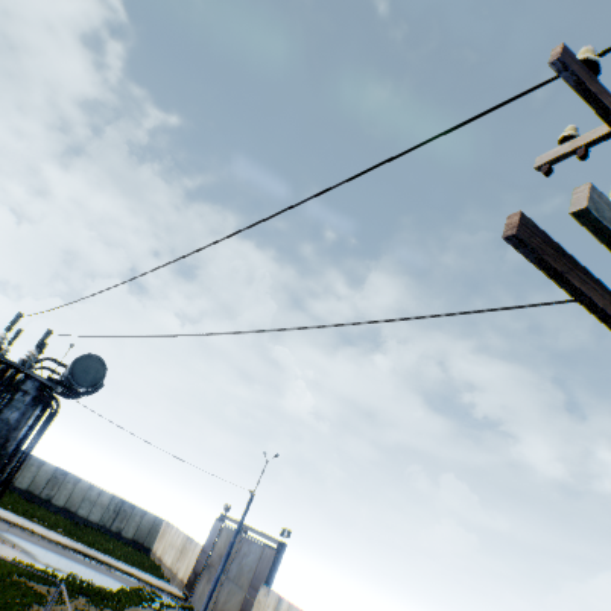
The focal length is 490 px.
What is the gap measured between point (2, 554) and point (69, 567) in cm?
607

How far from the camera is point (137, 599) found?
2238 centimetres

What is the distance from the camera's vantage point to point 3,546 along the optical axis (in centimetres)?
2558

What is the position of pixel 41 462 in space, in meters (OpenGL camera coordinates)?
(-24.81, -14.48, -45.46)

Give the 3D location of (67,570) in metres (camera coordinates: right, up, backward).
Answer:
(-13.73, -15.03, -28.34)

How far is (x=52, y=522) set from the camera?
3953 centimetres

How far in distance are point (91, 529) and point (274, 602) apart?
82.7ft

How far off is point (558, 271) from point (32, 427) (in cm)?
1241

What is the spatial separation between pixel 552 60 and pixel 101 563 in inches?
1602

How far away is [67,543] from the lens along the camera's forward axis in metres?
34.6

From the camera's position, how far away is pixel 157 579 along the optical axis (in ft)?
126

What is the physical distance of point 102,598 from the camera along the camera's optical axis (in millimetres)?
22367

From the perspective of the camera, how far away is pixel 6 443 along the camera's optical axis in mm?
10217

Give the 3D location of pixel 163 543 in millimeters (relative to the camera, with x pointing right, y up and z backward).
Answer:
(-13563, -22119, -46788)

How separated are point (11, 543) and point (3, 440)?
22.1m

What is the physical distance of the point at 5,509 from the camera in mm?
35598

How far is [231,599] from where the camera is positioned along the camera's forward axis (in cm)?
3262
